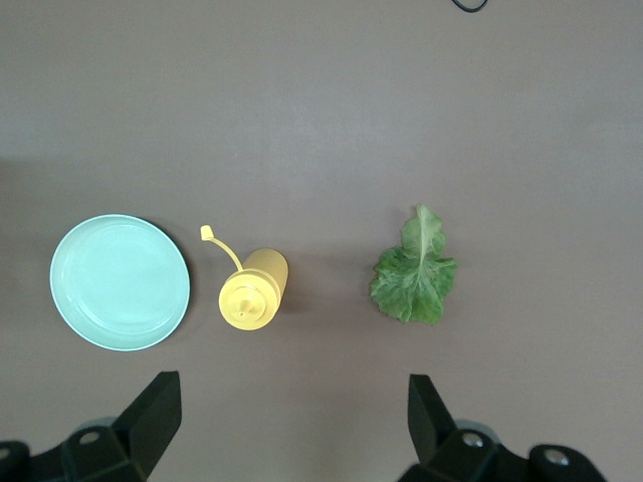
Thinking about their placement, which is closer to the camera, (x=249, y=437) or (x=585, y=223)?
(x=585, y=223)

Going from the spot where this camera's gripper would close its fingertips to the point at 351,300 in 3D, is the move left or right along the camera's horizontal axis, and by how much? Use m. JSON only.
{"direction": "right", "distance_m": 0.050}

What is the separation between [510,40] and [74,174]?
63.0 cm

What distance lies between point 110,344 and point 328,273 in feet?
1.09

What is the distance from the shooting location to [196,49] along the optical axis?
523 millimetres

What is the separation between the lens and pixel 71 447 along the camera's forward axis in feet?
0.34

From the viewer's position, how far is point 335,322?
57.6 cm

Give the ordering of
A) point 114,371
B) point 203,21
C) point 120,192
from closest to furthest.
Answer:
point 203,21
point 120,192
point 114,371

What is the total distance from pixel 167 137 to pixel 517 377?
623 millimetres

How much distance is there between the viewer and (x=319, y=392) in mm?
591

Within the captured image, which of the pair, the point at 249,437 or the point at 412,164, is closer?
the point at 412,164

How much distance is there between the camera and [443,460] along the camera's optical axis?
0.10 metres

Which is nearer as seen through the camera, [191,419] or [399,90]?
[399,90]

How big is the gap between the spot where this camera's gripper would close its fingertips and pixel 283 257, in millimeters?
398

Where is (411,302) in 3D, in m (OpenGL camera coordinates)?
(0.125, -0.086, -0.558)

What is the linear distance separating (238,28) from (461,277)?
464mm

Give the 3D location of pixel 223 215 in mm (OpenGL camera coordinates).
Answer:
(-143, 39, -554)

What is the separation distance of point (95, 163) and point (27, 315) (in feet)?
0.84

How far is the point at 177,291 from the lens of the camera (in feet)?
1.83

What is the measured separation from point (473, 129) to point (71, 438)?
1.809 ft

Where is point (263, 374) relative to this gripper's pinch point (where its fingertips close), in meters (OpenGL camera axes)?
(-0.081, -0.139, -0.424)

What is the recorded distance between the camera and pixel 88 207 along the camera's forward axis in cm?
55.4

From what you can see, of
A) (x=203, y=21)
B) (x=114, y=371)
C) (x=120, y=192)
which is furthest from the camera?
(x=114, y=371)

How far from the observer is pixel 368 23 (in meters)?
0.52

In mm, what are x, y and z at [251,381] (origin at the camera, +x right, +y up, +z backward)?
(-110, -211, -590)

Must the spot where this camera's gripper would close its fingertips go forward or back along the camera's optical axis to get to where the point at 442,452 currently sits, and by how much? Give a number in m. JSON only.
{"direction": "back", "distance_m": 0.063}

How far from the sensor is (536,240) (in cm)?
55.5
